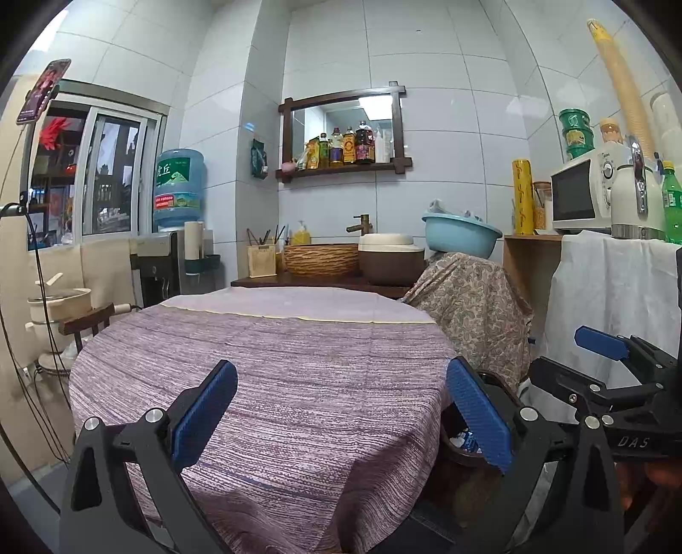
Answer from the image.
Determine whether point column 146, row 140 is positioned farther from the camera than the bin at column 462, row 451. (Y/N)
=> Y
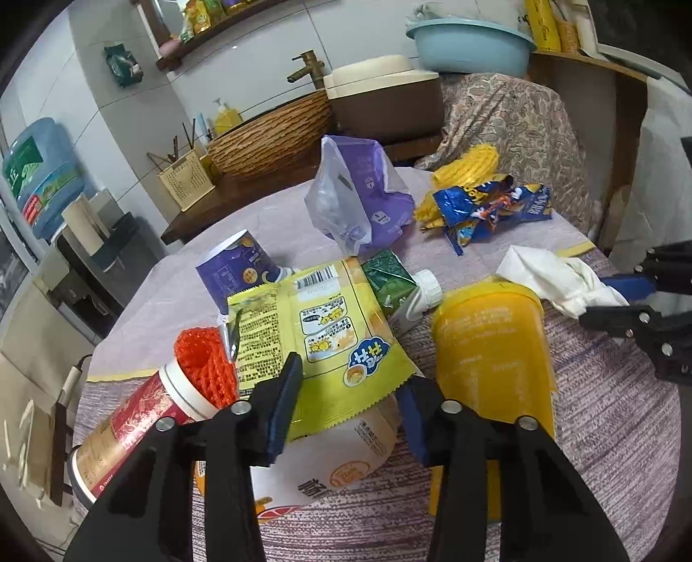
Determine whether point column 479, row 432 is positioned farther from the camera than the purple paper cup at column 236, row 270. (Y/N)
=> N
